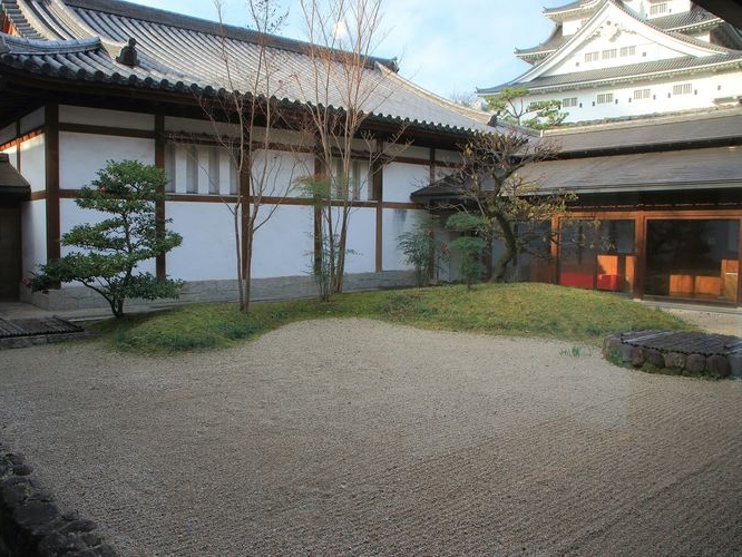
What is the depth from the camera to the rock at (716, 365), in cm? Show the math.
Opposite edges: (705, 366), (730, 366)
True size parallel to the image plane: about 22.7 cm
Apparent size = 730 - 705 = 25 px
Focal length: about 620 px
Distance = focal length * true size / apparent size = 620 * 22.7 / 25 = 563.0 cm
